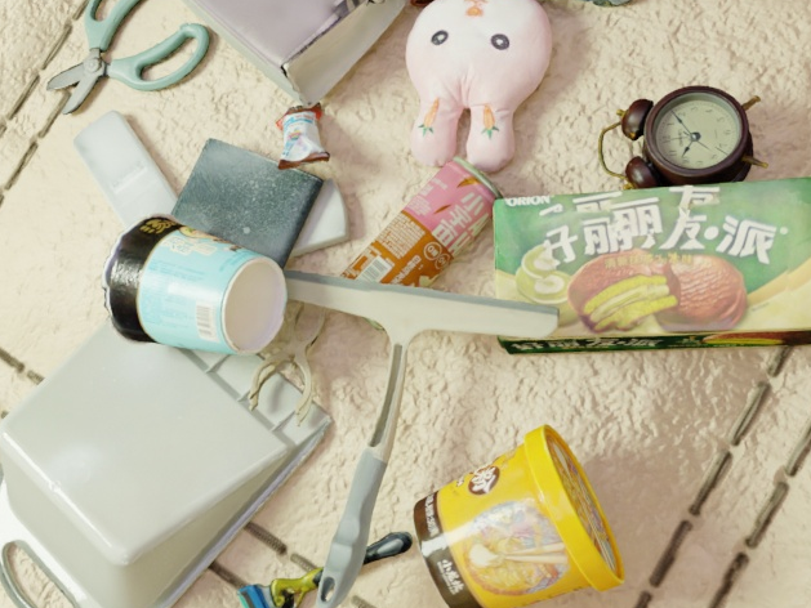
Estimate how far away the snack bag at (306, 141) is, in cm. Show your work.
Edge pixels: (298, 105), (298, 166)
Actual span parallel to the image plane ≈ 5.2 cm
Span in the image = 166 - 105 = 61 px
Focal length ≈ 1180 px
Depth = focal length · actual span / span in the image = 1180 · 5.2 / 61 = 100.6 cm
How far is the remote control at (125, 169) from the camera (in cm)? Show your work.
Edge pixels: (102, 115), (166, 215)
Actual span parallel to the image plane ≈ 10.9 cm
Span in the image = √((166 - 102)² + (215 - 115)²) = 119 px
Depth = focal length · actual span / span in the image = 1180 · 10.9 / 119 = 108.1 cm
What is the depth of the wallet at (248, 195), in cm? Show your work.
Edge pixels: (191, 173), (305, 225)
Actual span parallel to the image plane ≈ 10.7 cm
Span in the image = √((305 - 191)² + (225 - 173)²) = 125 px
Depth = focal length · actual span / span in the image = 1180 · 10.7 / 125 = 101.0 cm
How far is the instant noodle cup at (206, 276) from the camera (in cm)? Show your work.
Edge pixels: (104, 284), (287, 285)
Actual span parallel to the image plane ≈ 14.5 cm
Span in the image = √((287 - 104)² + (285 - 284)²) = 183 px
Depth = focal length · actual span / span in the image = 1180 · 14.5 / 183 = 93.5 cm
